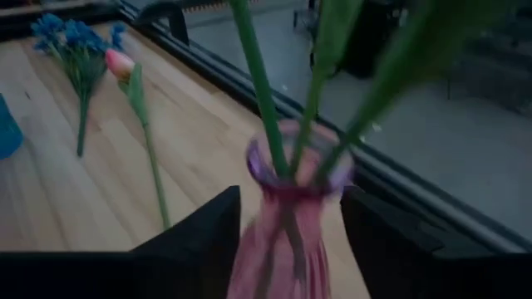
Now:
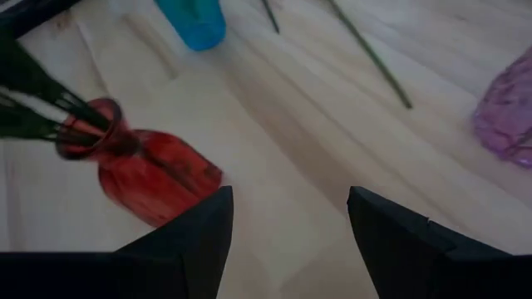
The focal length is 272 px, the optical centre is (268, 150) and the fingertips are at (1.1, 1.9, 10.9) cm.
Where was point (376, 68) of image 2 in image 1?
[161, 223]
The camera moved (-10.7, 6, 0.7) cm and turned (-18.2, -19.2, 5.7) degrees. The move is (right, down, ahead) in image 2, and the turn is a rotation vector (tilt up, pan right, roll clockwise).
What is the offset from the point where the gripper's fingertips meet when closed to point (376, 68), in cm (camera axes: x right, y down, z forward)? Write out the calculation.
In image 1: (161, 223)
Lens distortion: small
Without the rotation = (161, 223) rotated by (18.2, 19.2, -5.7) degrees = (262, 137)
Parallax in x = 262 - 376 = -114 px
Pixels from centre = 262 - 268 = -6 px
Depth = (focal length * move right - pixels from centre * move ahead) / parallax = (272 * (-10.7) - (-6) * 0.7) / (-114) = (-2910.4 - (-4.2)) / (-114) = -2906.2 / (-114) = 25.5 cm
Right of the camera = (x - centre x) * depth / focal length = (376 - 268) * 25.5 / 272 = 10.1 cm
Down from the camera = (y - centre y) * depth / focal length = (68 - 150) * 25.5 / 272 = -7.7 cm
From the fingertips = (right, down, depth) - fingertips = (10.1, -7.7, 25.5) - (1.1, 1.9, 10.9) = (9.0, -9.6, 14.6) cm
If I closed now, would that point be between the fingertips? no
